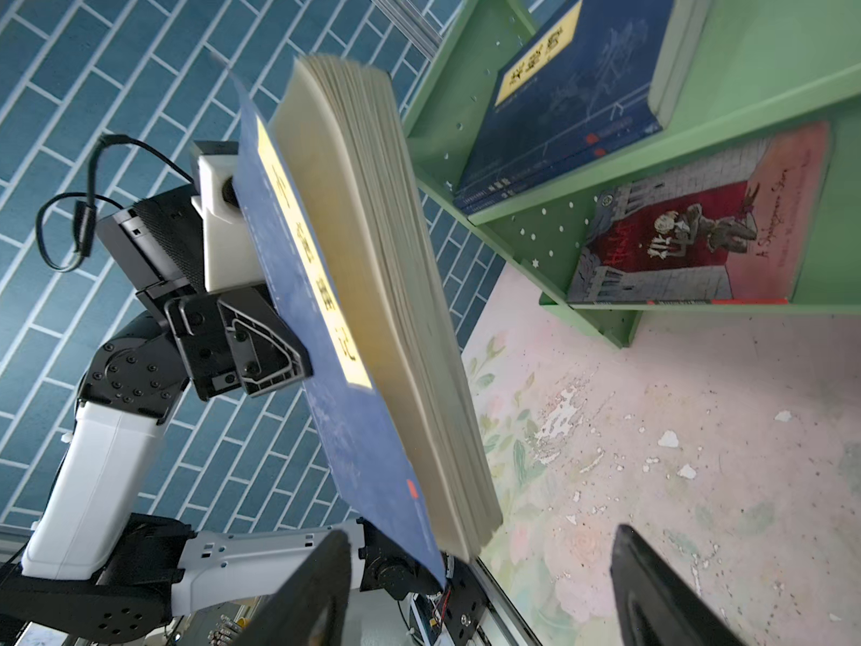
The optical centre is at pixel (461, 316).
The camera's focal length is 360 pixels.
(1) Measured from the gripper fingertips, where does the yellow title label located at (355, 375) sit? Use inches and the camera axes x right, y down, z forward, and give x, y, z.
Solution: [-1.7, -1.4, 1.8]
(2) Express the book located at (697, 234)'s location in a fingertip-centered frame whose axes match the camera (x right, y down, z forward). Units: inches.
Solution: [7.4, -5.2, 8.4]
